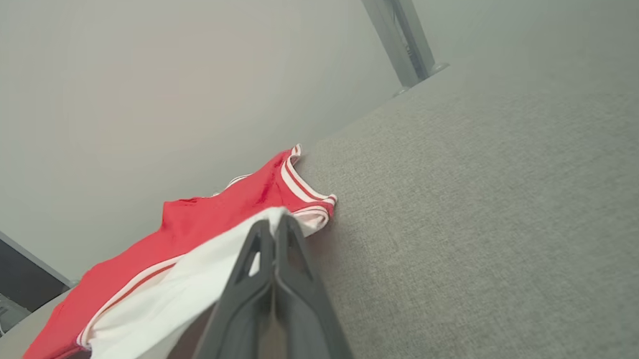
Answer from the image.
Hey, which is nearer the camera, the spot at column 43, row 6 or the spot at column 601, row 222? The spot at column 601, row 222
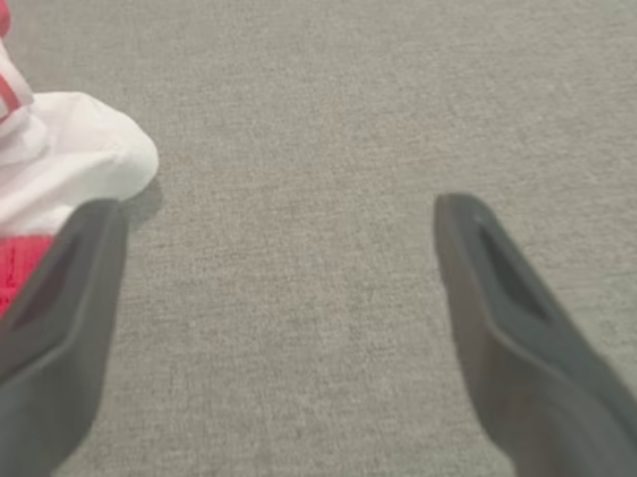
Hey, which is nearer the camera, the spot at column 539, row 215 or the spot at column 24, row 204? The spot at column 24, row 204
